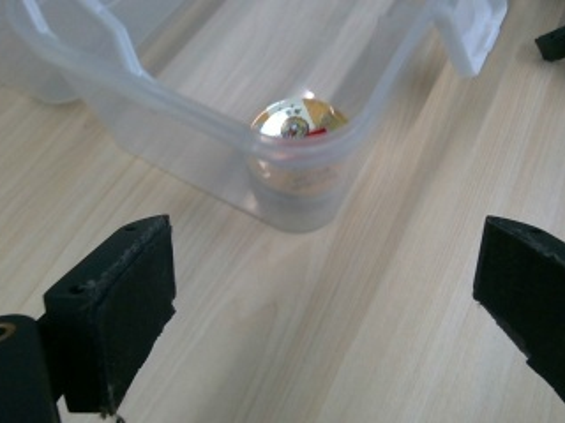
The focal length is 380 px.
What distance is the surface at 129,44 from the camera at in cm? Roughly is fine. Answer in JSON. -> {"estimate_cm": 17}
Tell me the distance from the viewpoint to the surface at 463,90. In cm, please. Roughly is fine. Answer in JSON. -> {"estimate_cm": 29}
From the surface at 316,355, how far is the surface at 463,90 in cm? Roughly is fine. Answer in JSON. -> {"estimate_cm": 22}
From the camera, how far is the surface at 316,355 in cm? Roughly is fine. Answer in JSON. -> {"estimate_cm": 21}
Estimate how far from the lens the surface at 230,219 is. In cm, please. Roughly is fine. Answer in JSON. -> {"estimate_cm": 25}
